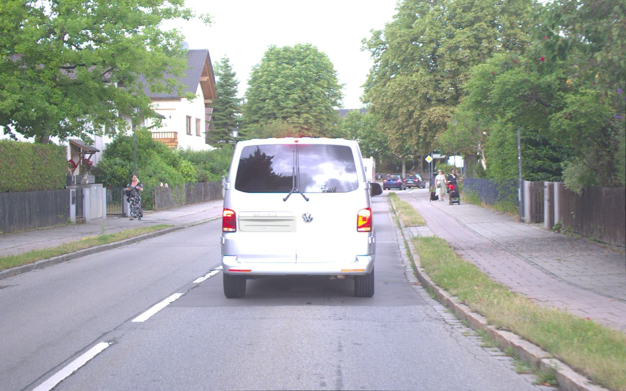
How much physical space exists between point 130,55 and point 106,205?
7140 millimetres

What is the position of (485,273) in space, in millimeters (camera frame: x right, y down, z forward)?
(2349, 1099, 15005)

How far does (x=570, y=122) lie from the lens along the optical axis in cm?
1939

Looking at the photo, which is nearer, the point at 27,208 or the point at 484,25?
the point at 27,208

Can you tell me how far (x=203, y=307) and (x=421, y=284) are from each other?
166 inches

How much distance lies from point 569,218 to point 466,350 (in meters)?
16.0

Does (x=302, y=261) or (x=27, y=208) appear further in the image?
(x=27, y=208)

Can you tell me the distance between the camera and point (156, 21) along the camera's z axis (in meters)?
32.0

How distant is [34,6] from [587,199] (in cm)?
1693

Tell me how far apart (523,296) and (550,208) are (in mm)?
18537

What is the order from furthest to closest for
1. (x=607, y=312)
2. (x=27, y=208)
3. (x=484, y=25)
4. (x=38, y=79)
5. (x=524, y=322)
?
(x=484, y=25), (x=38, y=79), (x=27, y=208), (x=607, y=312), (x=524, y=322)

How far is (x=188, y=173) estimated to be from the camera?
167ft

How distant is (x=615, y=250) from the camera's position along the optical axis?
1920cm

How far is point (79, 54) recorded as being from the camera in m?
30.5

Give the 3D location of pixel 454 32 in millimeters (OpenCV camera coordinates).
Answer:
(7883, -8627, 61098)

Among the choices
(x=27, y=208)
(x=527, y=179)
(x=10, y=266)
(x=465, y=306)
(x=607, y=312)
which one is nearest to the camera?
(x=607, y=312)

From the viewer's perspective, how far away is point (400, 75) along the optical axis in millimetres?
66240

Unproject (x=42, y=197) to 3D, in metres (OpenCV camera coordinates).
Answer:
(-7.16, 0.15, 29.86)

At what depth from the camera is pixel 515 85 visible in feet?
63.5

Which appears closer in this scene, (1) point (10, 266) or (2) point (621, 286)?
(2) point (621, 286)

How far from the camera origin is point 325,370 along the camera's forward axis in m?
8.66

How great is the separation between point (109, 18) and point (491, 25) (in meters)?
33.2

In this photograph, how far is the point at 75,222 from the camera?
32522 mm
